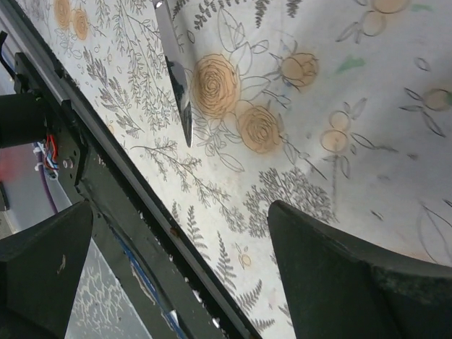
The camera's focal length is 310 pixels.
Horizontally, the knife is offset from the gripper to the left.
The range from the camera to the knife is 20.3cm.
